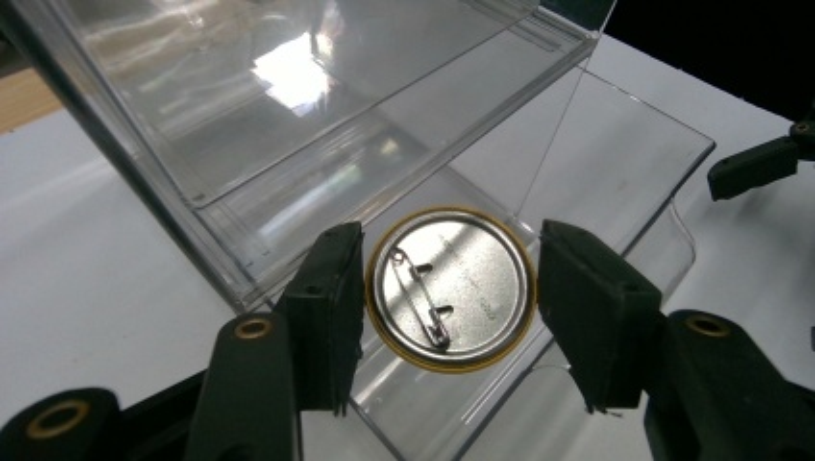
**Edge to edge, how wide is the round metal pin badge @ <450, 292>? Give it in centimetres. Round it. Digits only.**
4

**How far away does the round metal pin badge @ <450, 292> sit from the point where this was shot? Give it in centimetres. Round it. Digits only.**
9

